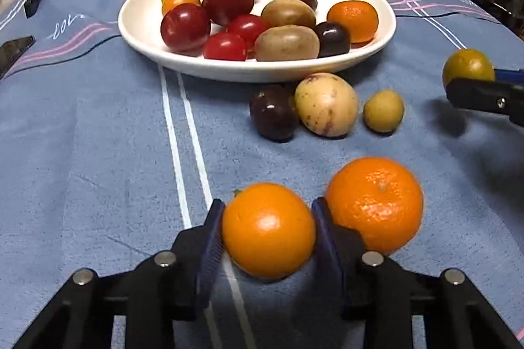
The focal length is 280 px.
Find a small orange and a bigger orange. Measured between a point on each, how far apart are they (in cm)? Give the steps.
Small orange: pixel (269, 231), depth ≈ 9.8 cm
Bigger orange: pixel (375, 204), depth ≈ 10.1 cm
Gap in the image plane ≈ 4.2 cm
Depth gap = 10.1 - 9.8 = 0.3 cm
Total distance = sqrt(gap in the image plane^2 + depth gap^2) = sqrt(4.2^2 + 0.3^2) = 4.2 cm
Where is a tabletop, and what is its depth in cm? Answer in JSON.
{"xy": [39, 188], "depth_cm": 13.0}
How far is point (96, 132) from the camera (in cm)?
16.1
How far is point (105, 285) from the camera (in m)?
0.068
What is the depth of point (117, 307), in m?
0.063
